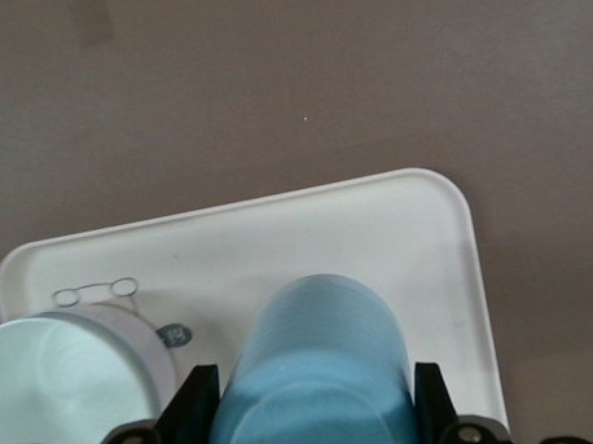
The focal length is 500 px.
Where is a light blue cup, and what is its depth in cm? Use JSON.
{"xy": [313, 423], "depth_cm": 12.8}
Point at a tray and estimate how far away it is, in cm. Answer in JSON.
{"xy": [196, 273], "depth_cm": 32.0}
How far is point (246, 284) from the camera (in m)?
0.319
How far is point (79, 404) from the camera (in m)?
0.319
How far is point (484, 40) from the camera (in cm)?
29.6
